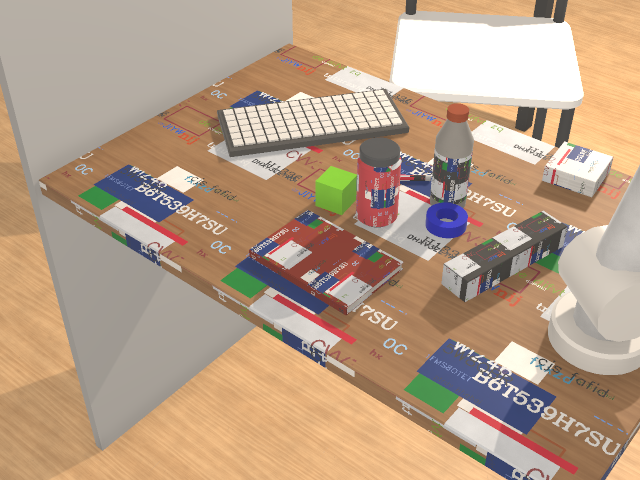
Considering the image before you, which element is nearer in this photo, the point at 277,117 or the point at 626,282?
the point at 626,282

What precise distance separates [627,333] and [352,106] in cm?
65.7

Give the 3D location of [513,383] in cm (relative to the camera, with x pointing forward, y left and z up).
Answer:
(103.0, -22.8, -16.9)

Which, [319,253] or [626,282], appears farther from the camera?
[319,253]

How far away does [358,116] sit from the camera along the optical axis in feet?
4.798

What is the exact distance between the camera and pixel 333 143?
142.7 centimetres

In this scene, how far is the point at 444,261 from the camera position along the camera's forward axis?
119.9cm

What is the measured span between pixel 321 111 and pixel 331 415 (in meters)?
0.692

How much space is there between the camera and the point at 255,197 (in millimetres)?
1314

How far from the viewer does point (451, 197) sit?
1.266 m

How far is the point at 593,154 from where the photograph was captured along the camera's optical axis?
4.430 ft

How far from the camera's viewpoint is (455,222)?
1235mm

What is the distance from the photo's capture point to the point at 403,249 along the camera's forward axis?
4.000ft

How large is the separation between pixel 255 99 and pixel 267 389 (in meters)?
0.675

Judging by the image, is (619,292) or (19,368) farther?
(19,368)

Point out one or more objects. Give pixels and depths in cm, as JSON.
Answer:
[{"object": "block", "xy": [335, 190], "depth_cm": 125.8}]

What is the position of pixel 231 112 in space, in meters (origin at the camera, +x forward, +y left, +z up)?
(1.470, 0.149, 0.215)

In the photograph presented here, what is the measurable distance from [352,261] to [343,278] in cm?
3.7
